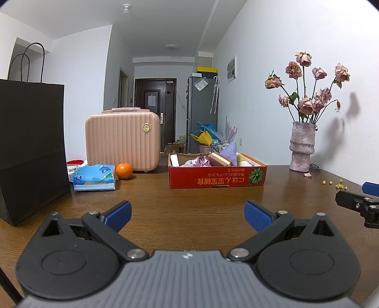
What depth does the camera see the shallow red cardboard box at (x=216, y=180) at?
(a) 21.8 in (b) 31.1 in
a
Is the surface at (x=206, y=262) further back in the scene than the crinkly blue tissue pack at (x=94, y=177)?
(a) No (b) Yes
a
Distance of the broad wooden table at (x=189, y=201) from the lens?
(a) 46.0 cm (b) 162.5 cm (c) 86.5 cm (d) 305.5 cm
a
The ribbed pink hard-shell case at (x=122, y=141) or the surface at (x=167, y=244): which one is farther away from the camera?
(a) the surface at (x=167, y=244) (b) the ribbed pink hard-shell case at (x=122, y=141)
b
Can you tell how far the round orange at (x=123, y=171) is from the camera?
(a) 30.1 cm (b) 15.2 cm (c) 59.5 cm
c
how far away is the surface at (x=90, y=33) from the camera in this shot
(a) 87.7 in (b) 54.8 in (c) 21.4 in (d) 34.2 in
a
